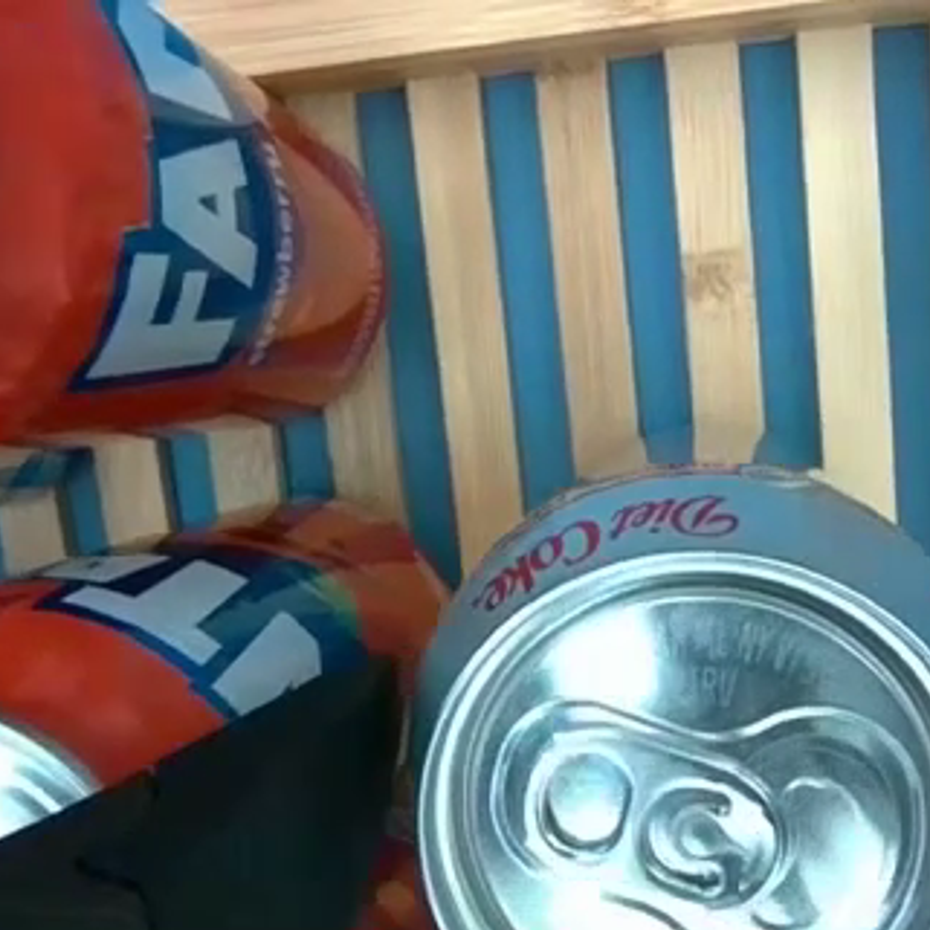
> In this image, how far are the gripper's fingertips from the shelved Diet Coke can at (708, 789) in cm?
about 1.9 cm
